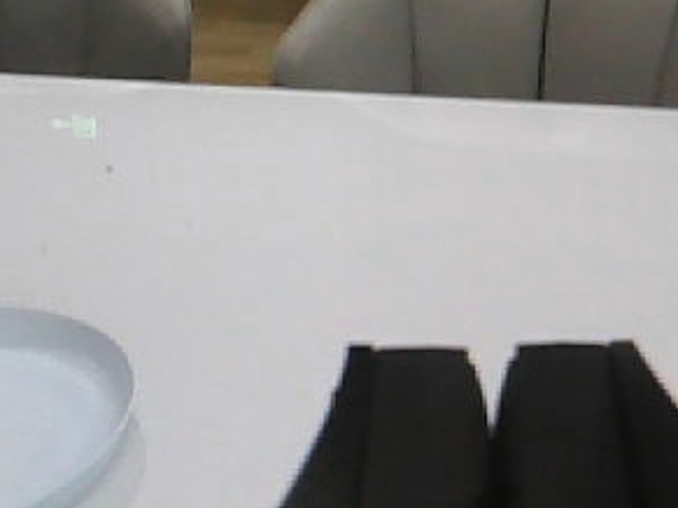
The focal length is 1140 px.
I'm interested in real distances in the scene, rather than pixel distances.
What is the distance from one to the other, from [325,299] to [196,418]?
0.398 feet

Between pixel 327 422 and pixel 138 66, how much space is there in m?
1.11

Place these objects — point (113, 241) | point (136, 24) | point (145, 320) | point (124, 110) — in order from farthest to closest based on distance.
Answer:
point (136, 24) → point (124, 110) → point (113, 241) → point (145, 320)

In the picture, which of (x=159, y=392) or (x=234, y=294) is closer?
(x=159, y=392)

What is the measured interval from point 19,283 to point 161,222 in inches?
3.93

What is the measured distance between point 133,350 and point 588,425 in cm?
52.8

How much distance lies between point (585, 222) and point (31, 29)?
759 millimetres

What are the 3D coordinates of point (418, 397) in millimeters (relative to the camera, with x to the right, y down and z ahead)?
(8, 14, 117)

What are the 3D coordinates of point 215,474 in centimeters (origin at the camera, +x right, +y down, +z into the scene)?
(-5.3, 9.6, 53.3)

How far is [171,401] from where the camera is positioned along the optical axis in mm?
582

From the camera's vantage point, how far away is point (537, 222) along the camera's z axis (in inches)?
29.32

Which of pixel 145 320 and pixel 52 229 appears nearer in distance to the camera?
pixel 145 320

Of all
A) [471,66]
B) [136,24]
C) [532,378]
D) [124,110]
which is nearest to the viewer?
[532,378]

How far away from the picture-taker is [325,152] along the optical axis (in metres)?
0.85

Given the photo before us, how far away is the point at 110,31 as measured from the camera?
1210 millimetres

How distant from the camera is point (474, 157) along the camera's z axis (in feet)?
2.76

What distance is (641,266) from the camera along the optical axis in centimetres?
68.7

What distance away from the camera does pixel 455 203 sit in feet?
2.53

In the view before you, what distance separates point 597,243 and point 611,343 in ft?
1.99

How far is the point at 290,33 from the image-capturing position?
106.2 cm

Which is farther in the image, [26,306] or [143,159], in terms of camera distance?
[143,159]

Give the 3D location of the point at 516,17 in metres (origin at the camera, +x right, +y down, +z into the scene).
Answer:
(0.171, -0.229, 1.090)

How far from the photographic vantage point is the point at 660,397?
0.370 feet
